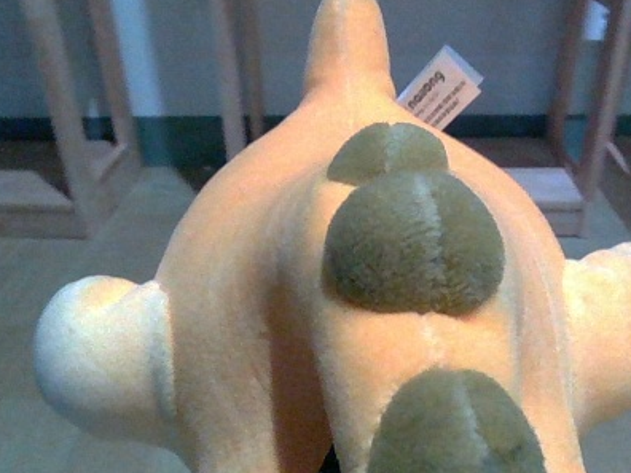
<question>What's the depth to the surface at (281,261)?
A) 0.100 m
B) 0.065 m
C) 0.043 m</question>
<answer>A</answer>
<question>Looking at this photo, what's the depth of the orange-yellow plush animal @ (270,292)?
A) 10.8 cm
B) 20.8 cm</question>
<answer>A</answer>
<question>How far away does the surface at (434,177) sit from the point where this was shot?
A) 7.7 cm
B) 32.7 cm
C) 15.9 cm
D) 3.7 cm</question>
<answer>A</answer>
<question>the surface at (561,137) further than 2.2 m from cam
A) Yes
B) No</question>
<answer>B</answer>
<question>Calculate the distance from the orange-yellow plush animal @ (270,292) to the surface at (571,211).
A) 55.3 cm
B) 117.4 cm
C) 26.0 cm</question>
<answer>B</answer>
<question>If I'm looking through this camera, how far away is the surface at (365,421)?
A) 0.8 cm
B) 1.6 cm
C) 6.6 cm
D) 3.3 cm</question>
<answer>C</answer>
